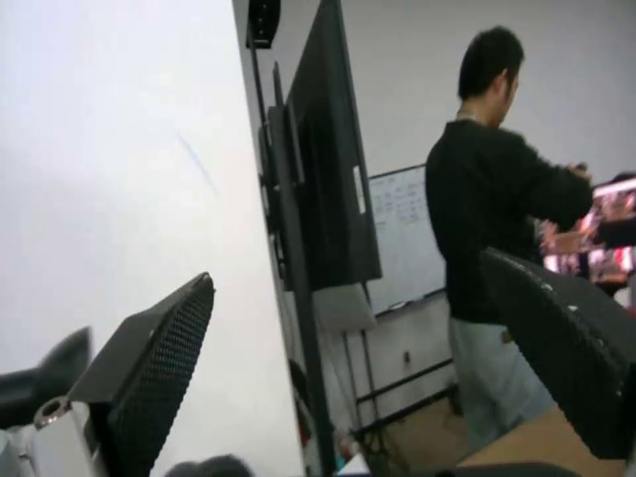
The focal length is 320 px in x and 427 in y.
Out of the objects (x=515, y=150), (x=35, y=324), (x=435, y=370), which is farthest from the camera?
(x=435, y=370)

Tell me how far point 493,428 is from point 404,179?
5.903ft

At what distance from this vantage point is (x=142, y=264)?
0.607m

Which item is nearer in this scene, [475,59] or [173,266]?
[173,266]

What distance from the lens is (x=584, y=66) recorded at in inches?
126.23

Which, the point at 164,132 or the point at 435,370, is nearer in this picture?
the point at 164,132

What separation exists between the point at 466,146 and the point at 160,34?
92.7cm

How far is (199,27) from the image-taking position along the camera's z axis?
659 mm

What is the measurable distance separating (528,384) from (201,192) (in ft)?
3.512

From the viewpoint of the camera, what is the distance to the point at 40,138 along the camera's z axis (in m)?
0.566

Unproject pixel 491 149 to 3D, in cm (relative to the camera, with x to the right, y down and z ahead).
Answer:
(56.5, -23.1, 104.5)

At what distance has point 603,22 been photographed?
327.1cm

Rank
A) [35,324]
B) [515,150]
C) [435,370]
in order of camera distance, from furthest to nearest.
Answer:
[435,370] > [515,150] > [35,324]

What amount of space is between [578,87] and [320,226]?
3.659m

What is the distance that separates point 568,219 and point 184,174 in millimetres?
1073

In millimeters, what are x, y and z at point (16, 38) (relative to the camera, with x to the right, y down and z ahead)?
(-524, -272, 564)

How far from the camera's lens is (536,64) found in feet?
10.137

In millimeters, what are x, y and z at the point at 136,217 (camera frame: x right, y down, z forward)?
(-338, -38, 608)

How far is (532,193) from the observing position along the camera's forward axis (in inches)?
39.66

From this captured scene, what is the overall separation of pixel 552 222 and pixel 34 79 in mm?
1322

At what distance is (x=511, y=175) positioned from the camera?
3.362 feet

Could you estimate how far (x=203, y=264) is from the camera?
2.113 feet

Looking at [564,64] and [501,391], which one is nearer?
[501,391]
